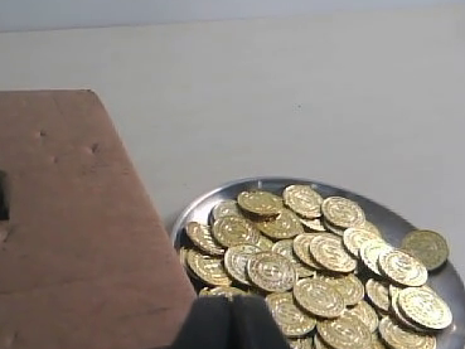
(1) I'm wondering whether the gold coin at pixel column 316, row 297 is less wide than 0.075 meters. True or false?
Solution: True
